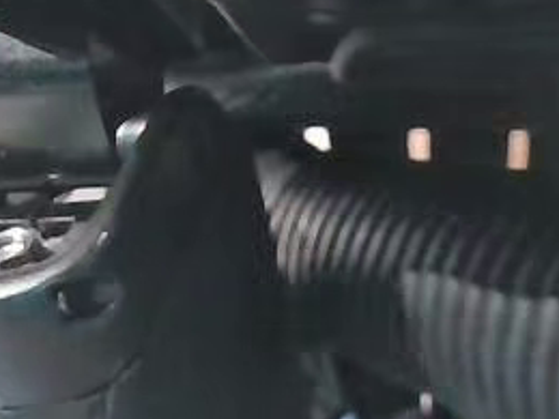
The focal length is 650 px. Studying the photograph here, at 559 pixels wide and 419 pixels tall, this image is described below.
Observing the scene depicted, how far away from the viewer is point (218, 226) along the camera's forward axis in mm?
71

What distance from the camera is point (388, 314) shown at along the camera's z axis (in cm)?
7.6

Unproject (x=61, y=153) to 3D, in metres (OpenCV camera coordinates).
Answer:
(-0.020, -0.005, 0.067)

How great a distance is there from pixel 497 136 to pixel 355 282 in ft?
0.087

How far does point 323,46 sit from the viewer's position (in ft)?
0.217

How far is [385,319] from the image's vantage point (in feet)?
0.251

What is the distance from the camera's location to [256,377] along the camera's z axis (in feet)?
0.248

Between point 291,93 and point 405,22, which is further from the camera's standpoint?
point 291,93

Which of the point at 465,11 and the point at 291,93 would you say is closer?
the point at 465,11

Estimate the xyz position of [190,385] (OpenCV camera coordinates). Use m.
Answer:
(-0.009, 0.018, 0.068)

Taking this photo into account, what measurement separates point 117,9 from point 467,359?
0.049m

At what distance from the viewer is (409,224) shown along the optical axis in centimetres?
7.7

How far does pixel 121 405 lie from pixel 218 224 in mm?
21

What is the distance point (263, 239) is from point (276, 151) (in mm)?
23

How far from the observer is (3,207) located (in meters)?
0.068

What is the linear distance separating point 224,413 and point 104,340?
18mm

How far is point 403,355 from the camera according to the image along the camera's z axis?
0.248 ft

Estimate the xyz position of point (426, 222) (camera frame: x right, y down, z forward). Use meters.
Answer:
(0.017, 0.001, 0.076)

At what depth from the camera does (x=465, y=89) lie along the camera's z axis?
6.3 cm
